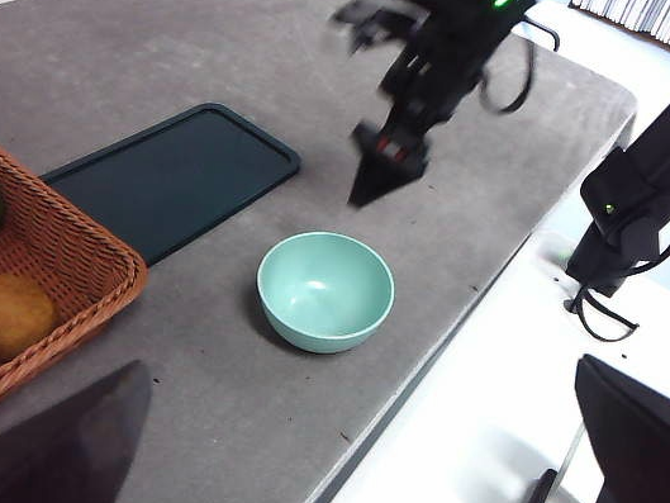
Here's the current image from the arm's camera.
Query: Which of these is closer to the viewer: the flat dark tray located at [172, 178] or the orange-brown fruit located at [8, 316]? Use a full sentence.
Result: In the depth comparison of the flat dark tray located at [172, 178] and the orange-brown fruit located at [8, 316], the closer one is the orange-brown fruit.
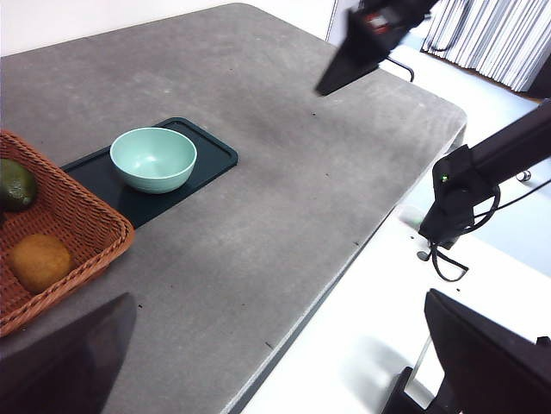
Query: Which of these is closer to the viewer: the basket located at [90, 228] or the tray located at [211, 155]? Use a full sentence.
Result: In the depth comparison of the basket located at [90, 228] and the tray located at [211, 155], the closer one is the basket.
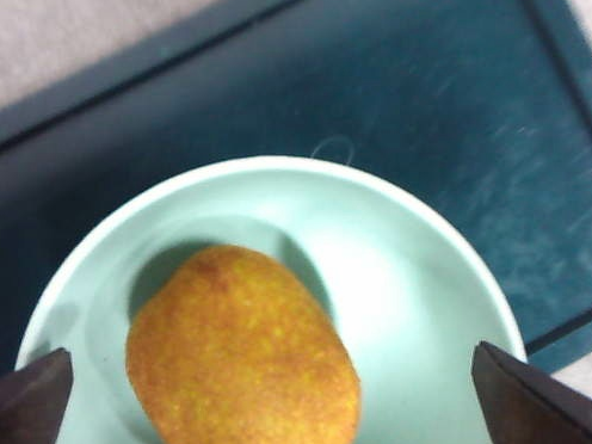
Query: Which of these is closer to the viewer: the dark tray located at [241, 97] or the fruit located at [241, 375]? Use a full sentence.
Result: In the depth comparison of the dark tray located at [241, 97] and the fruit located at [241, 375], the closer one is the fruit.
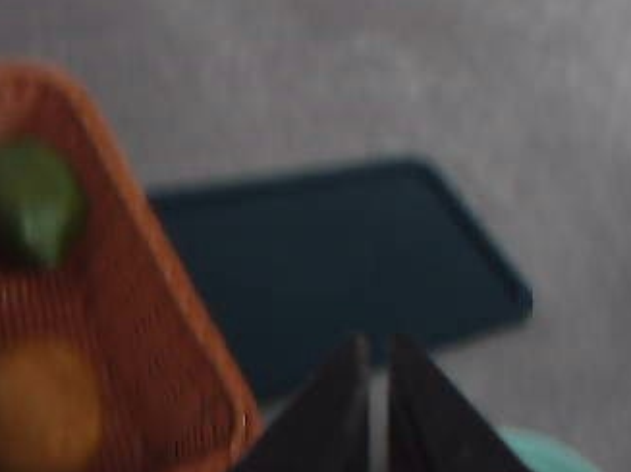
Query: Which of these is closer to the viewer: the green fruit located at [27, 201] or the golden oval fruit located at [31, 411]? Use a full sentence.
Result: In the depth comparison of the green fruit located at [27, 201] and the golden oval fruit located at [31, 411], the closer one is the golden oval fruit.
